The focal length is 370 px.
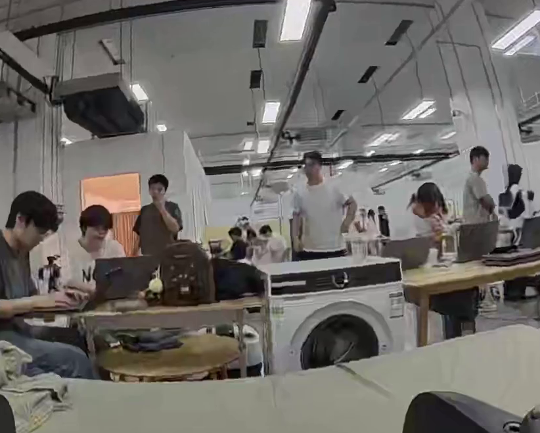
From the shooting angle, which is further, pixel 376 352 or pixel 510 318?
pixel 510 318

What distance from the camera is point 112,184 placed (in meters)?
6.199

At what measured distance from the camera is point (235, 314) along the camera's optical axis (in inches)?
60.04

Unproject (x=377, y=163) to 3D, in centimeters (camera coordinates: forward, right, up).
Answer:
(911.0, 269.5, 129.7)

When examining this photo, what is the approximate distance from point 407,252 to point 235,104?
8.082m

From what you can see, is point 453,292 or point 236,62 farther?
point 236,62

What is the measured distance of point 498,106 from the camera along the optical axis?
6141mm

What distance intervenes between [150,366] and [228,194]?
7.466 metres

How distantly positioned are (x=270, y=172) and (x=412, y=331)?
305.96 inches

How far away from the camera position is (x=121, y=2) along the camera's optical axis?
5098 millimetres

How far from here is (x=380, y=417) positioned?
71.9 cm

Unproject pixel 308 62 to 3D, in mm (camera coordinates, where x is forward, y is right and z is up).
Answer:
(5562, 658, 2393)

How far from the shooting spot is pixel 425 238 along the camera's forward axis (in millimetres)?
1965

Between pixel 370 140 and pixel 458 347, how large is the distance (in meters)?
8.770

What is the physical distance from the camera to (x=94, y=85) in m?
4.801

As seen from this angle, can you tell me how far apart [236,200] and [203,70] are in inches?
126.12

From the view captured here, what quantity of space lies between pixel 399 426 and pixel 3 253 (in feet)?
5.339

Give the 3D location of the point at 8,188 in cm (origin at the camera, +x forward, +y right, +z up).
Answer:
(527.5, -440.7, 48.7)

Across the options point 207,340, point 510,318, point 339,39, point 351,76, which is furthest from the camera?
point 351,76

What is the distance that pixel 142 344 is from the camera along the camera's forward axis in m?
1.891

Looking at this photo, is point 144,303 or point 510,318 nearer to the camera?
point 144,303

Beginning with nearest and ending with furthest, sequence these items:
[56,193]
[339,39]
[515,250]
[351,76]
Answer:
[515,250]
[56,193]
[339,39]
[351,76]

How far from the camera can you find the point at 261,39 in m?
7.452
